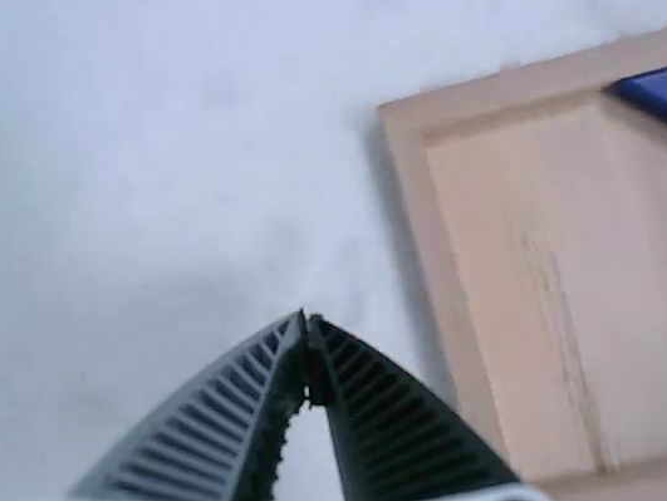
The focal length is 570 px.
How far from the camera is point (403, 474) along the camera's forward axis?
0.09m

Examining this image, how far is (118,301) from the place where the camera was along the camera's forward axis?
0.525ft

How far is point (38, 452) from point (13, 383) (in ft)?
0.07

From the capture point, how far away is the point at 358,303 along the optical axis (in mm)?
155

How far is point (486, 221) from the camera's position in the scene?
15.2cm

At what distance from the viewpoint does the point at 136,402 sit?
15.9 cm

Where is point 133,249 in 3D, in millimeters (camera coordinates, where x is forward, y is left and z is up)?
(160, 56, 0)

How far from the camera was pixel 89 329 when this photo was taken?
6.31 inches

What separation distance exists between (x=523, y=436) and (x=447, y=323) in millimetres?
35

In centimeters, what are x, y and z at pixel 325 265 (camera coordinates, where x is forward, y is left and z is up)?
(15.6, 0.2, -0.4)

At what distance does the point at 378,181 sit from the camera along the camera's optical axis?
0.509 feet

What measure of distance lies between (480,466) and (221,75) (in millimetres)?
122

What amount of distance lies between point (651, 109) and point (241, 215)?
0.370 feet

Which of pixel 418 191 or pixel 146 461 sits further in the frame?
pixel 418 191

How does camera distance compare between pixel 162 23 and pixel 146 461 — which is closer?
pixel 146 461

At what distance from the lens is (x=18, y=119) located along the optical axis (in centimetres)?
16.3

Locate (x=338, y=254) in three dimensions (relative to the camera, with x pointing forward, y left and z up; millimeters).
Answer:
(156, -1, -1)

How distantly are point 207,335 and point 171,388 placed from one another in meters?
0.02

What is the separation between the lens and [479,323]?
0.15m

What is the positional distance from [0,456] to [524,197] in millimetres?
161
